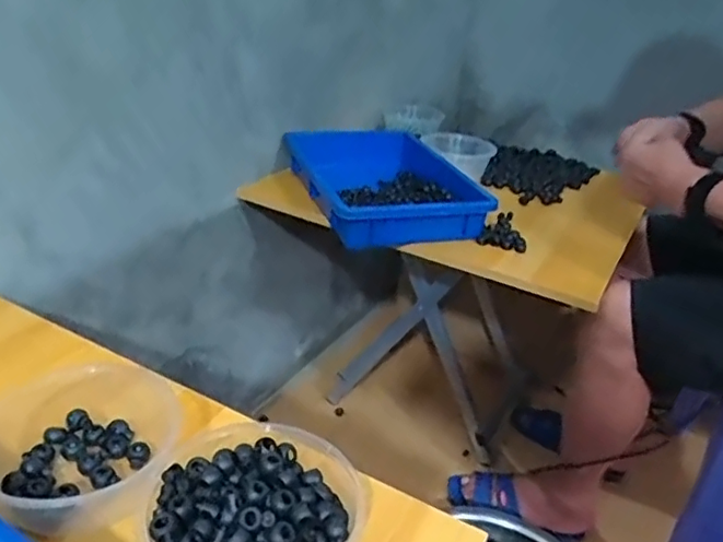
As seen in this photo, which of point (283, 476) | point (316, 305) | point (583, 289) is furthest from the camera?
point (316, 305)

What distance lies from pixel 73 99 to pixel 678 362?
747mm

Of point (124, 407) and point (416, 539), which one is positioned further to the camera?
point (124, 407)

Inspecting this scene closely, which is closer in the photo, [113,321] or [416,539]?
[416,539]

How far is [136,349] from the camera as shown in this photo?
864 millimetres

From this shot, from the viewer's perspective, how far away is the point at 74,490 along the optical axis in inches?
17.62

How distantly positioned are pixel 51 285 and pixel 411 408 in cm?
74.8

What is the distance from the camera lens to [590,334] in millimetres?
779

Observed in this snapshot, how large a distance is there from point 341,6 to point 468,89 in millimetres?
447

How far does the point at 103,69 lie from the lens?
690mm

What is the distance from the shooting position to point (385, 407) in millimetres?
1287

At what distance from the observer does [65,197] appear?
0.716 metres

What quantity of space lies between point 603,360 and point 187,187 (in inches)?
23.28

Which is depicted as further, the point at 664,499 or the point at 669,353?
the point at 664,499

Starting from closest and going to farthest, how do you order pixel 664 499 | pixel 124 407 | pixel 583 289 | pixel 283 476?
1. pixel 283 476
2. pixel 124 407
3. pixel 583 289
4. pixel 664 499

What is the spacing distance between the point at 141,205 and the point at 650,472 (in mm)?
884

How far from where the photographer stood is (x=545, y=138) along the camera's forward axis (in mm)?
1232

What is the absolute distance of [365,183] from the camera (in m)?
0.973

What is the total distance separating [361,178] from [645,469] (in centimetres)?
65.7

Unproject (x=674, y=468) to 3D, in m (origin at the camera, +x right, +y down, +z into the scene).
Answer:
(0.496, 0.313, 1.005)

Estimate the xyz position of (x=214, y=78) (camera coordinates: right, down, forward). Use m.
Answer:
(-0.197, -0.259, 0.852)

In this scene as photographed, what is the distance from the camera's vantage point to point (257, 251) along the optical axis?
3.451 ft

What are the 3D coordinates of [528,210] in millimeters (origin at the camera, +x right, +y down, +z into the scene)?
(243, -88, 922)
